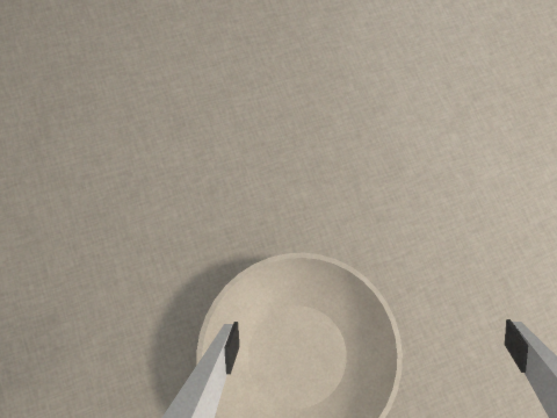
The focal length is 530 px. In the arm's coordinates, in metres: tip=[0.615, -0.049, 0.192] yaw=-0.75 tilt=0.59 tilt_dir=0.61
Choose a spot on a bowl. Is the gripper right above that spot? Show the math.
Bowl: pixel (306, 341)
Where the gripper would land: (308, 357)
Error right in the image ≈ 0.000 m
Error up in the image ≈ 0.009 m
Image right, in the arm's axes = (cos(yaw), sin(yaw)) = (cos(-0.75), sin(-0.75)) = (0.732, -0.682)
Image up, in the arm's axes = (-sin(yaw), cos(yaw)) = (0.682, 0.732)
Move = error right · image right + error up · image up = 0.000 · (0.732, -0.682) + 0.009 · (0.682, 0.732) = (0.006, 0.007) m
Goal = tip + move = (0.615, -0.049) + (0.006, 0.007) = (0.621, -0.042) m
Length of the move = √(0.006² + 0.007²) = 0.009 m
Lined up (within 0.02 m)? 0.009 < 0.02, so yes
